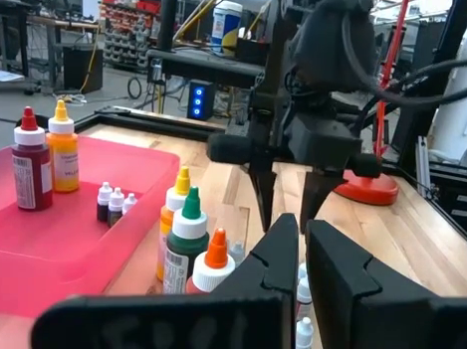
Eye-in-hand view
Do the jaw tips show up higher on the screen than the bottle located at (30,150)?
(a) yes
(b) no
b
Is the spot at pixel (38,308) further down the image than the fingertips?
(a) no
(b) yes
b
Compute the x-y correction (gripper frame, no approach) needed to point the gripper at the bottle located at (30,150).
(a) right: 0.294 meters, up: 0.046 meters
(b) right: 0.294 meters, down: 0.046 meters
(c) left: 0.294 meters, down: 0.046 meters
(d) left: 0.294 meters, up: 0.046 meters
c
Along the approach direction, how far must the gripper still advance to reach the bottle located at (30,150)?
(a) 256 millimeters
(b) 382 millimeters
a
